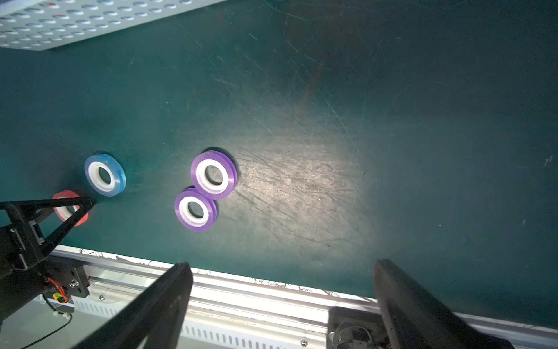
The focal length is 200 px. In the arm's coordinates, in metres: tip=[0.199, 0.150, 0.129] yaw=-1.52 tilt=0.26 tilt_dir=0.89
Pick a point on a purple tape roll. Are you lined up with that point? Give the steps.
Purple tape roll: pixel (212, 158)
Where the gripper would land: (301, 184)
Gap right in the picture ≈ -0.099 m
Gap up in the picture ≈ 0.023 m
Picture right, in the arm's axes = (cos(yaw), sin(yaw)) = (cos(-1.52), sin(-1.52)) = (0.051, -0.999)
Picture up, in the arm's axes = (-sin(yaw), cos(yaw)) = (0.999, 0.051)
Move = gap right · picture right + gap up · picture up = -0.099 · (0.051, -0.999) + 0.023 · (0.999, 0.051) = (0.018, 0.100) m
Target = tip + move = (0.199, 0.150) + (0.018, 0.100) = (0.217, 0.250) m
Distance to move = √(0.018² + 0.100²) = 0.102 m
Lined up (within 0.02 m)? 0.102 ≥ 0.02, so no
